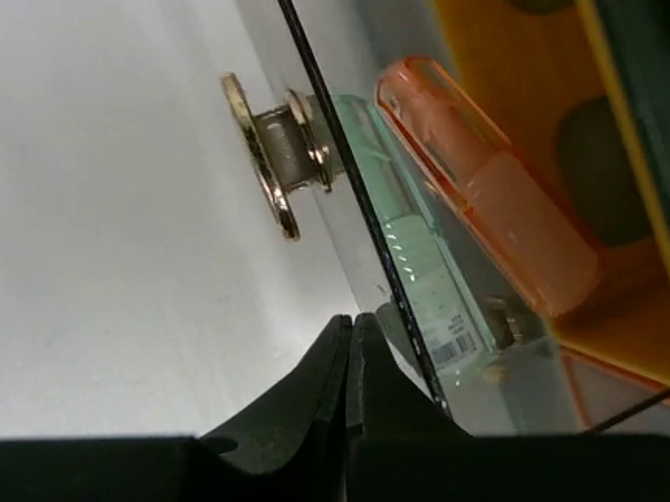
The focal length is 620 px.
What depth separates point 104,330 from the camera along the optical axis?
251 millimetres

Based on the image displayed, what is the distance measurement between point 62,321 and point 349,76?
0.496 feet

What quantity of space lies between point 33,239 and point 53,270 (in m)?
0.014

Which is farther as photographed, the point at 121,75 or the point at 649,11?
the point at 121,75

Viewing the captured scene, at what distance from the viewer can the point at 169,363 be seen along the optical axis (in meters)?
0.255

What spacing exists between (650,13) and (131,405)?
0.751 ft

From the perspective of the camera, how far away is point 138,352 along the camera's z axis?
253mm

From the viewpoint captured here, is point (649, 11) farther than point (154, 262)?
No

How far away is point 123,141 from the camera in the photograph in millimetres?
248

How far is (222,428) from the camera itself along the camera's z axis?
84 millimetres

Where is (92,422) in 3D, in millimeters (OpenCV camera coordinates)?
(-97, 69, 252)

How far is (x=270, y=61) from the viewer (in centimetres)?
25.1

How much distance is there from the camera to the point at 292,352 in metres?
0.261

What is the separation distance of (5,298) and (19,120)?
0.227 ft

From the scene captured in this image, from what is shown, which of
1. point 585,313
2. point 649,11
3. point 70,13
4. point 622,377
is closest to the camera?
point 649,11

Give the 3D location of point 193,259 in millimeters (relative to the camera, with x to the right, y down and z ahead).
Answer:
(-57, 3, 254)

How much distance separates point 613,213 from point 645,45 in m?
0.090

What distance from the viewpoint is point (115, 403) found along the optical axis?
0.253 m

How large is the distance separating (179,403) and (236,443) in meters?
0.194

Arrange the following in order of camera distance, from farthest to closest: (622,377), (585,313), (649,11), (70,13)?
(70,13) > (585,313) > (622,377) > (649,11)

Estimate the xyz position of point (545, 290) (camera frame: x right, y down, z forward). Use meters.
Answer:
(0.062, 0.012, 0.177)

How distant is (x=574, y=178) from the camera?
0.180 meters

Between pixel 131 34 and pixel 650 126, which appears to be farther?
pixel 131 34
